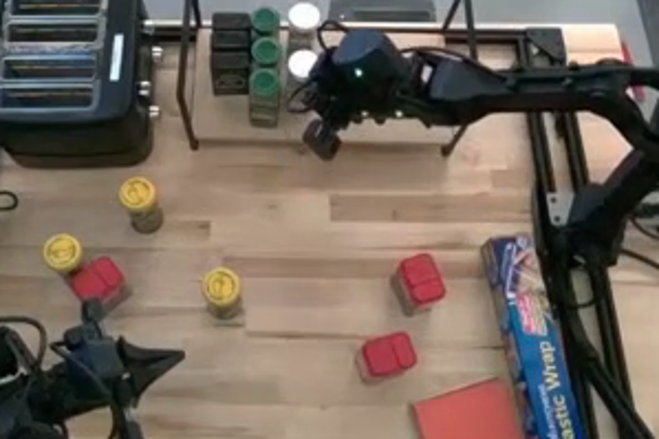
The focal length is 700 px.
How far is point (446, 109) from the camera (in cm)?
82.0
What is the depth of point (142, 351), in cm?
79.2
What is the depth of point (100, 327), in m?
0.807
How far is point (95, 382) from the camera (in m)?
0.698
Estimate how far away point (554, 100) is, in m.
0.740
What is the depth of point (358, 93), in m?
0.915
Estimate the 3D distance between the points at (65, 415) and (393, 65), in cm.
53.6
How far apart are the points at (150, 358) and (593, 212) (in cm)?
57.8
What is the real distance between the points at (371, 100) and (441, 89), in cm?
11.0
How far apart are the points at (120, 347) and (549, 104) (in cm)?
54.0
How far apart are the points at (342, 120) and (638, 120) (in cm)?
38.1
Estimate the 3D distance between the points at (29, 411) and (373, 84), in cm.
52.3
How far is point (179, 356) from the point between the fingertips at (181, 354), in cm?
0.9
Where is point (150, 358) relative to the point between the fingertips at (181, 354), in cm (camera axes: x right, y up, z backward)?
-3.3, 0.1, 2.1
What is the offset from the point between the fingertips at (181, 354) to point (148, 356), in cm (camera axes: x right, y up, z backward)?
-3.5, 0.4, 2.3
